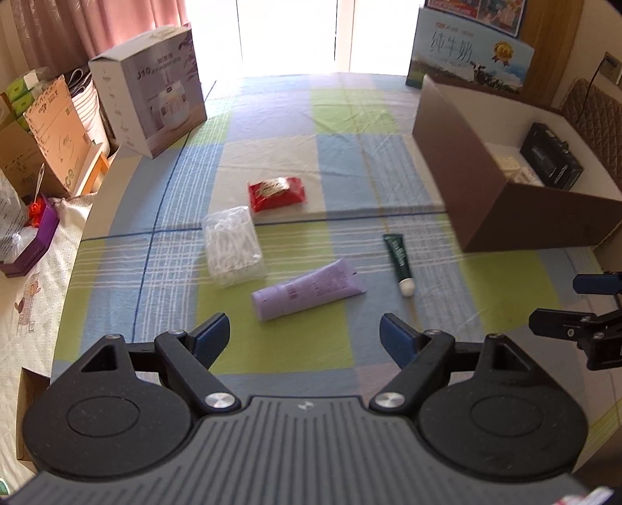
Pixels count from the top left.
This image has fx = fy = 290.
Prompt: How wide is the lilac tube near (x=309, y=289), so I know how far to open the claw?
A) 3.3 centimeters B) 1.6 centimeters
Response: A

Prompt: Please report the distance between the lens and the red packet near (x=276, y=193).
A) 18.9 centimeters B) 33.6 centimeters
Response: B

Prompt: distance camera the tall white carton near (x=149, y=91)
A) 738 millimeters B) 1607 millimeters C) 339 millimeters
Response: C

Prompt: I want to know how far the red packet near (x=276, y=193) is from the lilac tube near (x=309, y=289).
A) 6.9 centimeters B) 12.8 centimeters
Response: B

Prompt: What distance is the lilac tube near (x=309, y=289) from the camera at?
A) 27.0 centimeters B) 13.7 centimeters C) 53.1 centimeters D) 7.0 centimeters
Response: A

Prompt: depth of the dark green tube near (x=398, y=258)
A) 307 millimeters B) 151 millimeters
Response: A

